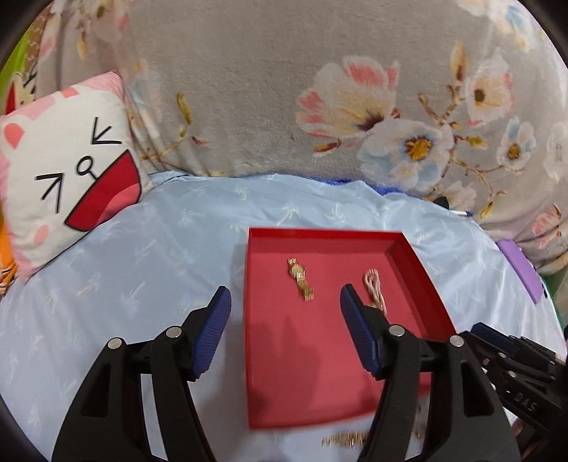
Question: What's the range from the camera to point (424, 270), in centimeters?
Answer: 25.6 cm

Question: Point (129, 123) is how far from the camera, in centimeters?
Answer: 36.0 cm

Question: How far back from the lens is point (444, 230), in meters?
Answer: 0.373 m

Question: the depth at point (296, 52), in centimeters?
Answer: 26.3 cm

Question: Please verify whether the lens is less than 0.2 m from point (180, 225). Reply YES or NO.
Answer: NO

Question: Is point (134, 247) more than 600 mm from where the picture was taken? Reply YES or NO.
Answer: NO

